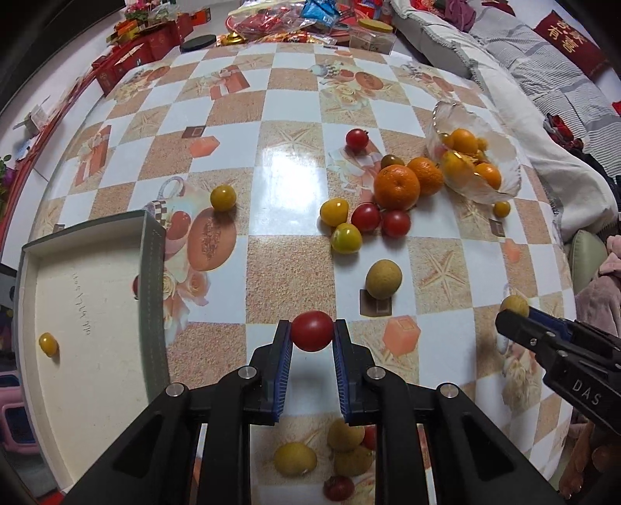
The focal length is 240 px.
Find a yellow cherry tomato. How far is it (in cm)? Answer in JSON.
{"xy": [223, 197], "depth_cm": 16.6}
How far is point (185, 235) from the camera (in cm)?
17.2
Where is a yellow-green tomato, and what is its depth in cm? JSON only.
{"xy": [346, 241], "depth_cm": 16.4}
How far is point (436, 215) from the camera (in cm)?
20.0
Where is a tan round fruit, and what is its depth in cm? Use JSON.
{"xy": [344, 437], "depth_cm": 12.4}
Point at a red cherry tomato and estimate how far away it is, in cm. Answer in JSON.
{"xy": [311, 328], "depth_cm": 10.8}
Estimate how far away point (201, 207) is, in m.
0.18
